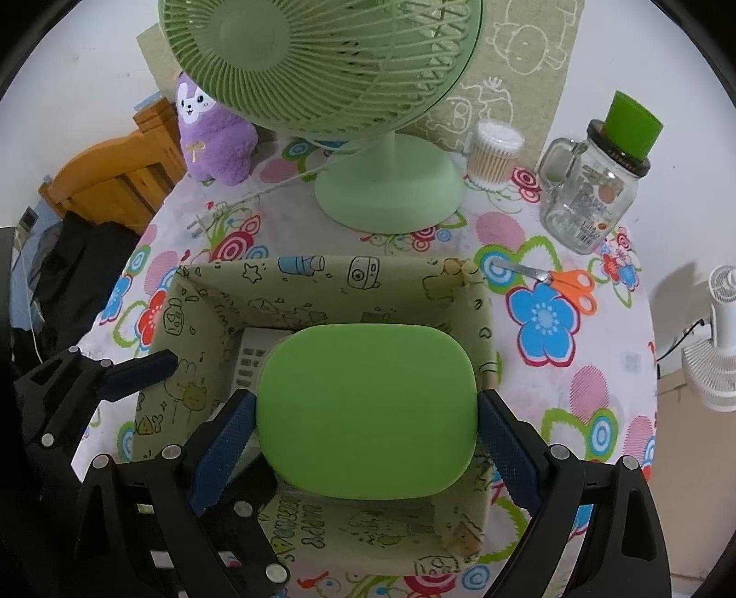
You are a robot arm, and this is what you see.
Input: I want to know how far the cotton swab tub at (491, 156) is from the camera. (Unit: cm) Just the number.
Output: 25.3
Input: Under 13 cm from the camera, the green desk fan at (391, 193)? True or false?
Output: false
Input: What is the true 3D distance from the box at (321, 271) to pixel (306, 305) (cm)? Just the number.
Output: 3.7
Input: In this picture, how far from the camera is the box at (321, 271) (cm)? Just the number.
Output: 15.1
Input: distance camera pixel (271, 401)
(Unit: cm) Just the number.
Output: 10.8
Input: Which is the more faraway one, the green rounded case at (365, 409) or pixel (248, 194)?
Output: pixel (248, 194)
